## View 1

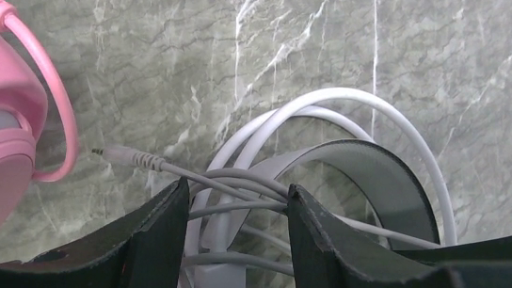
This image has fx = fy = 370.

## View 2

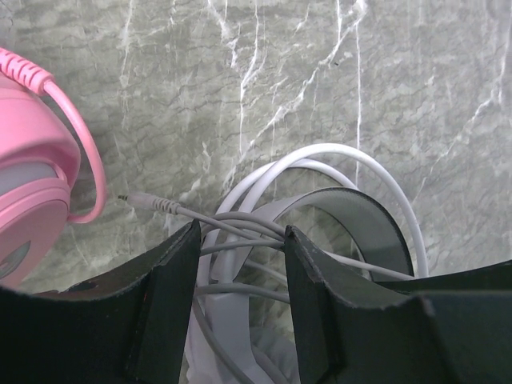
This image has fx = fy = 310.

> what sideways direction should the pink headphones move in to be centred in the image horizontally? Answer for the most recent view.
right
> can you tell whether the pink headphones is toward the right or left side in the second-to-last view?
left
